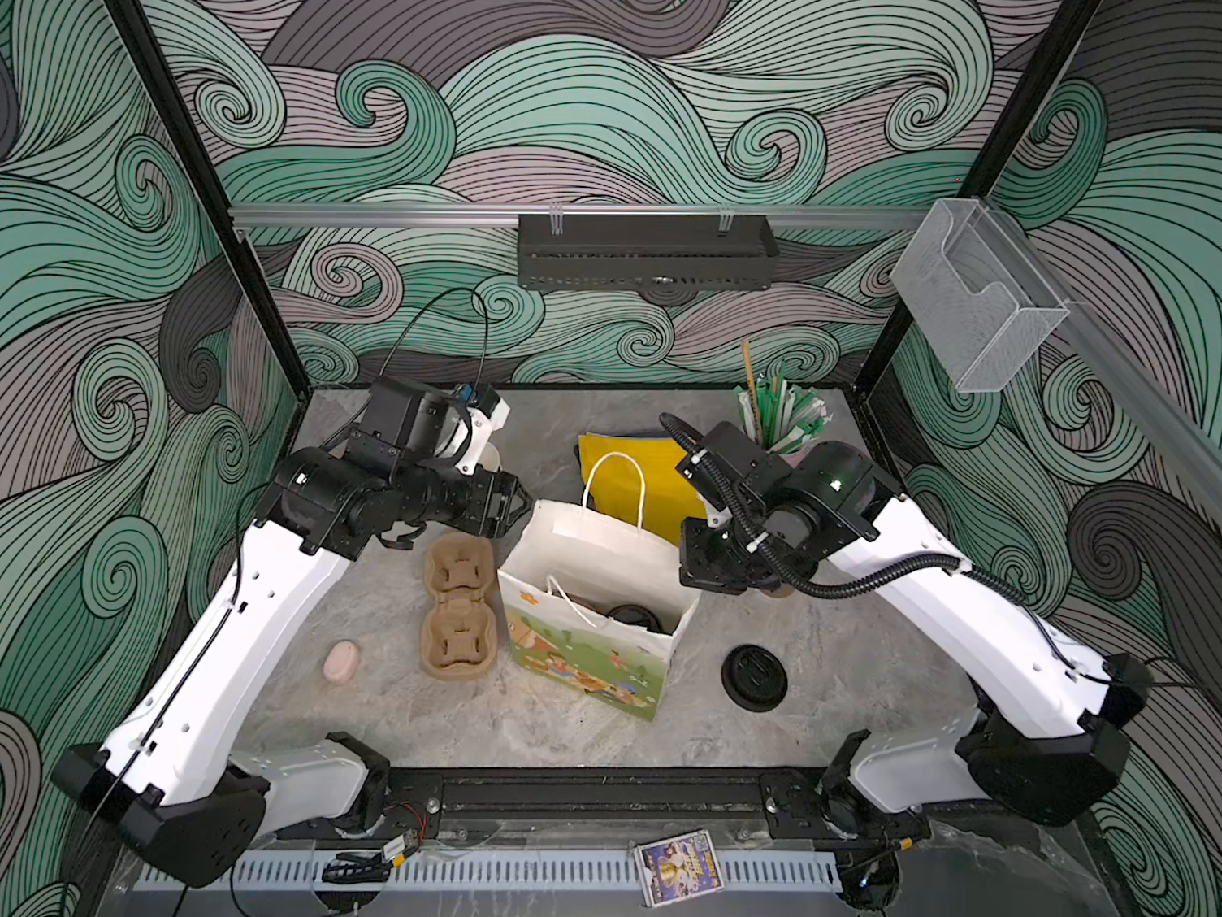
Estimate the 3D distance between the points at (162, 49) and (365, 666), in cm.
89.6
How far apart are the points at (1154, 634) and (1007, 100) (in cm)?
72.5
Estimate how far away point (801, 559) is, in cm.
86.9
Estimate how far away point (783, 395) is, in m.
0.95
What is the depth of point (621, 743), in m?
0.80
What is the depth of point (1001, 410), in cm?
90.1
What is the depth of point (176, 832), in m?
0.37
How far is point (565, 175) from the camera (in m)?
0.93
